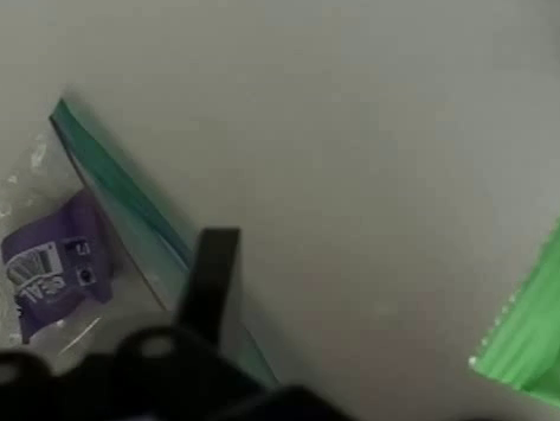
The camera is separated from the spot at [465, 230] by 316 mm.
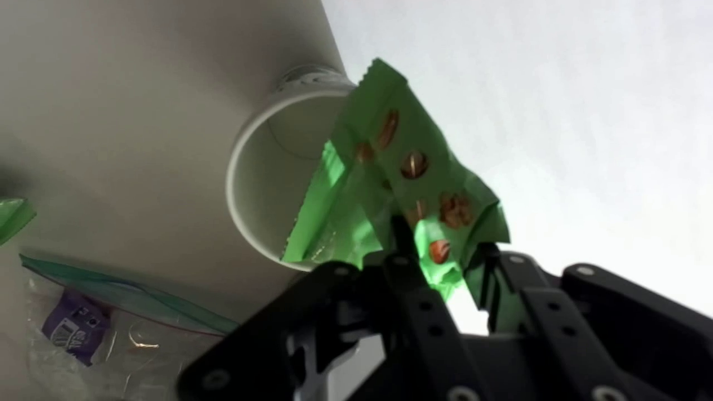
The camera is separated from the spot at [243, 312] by 355 mm.
